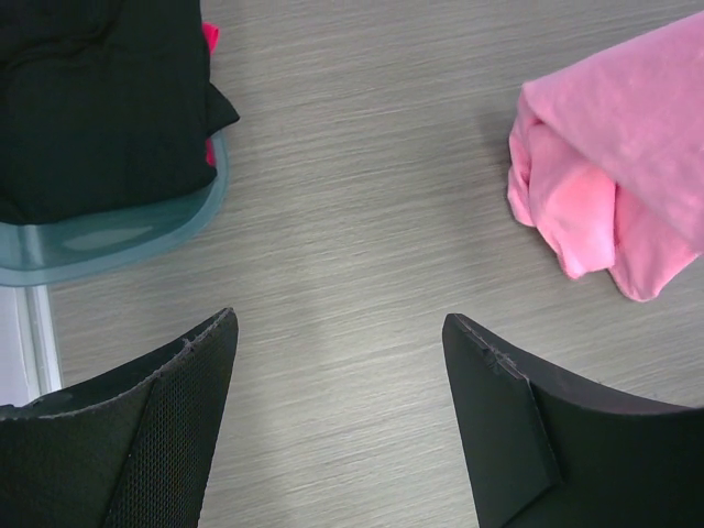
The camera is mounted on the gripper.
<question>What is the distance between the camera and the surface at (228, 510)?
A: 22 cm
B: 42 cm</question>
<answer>B: 42 cm</answer>
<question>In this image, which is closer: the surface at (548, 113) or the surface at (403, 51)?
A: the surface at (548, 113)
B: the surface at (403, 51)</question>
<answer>A: the surface at (548, 113)</answer>
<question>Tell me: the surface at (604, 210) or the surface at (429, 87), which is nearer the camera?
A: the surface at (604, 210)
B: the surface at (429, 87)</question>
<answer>A: the surface at (604, 210)</answer>
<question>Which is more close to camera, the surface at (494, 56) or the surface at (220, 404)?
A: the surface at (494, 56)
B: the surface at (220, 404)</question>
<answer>B: the surface at (220, 404)</answer>
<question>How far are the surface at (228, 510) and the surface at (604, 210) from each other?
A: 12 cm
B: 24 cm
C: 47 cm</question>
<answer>C: 47 cm</answer>
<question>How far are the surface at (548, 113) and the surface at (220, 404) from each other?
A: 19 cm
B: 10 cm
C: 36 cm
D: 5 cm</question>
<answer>C: 36 cm</answer>
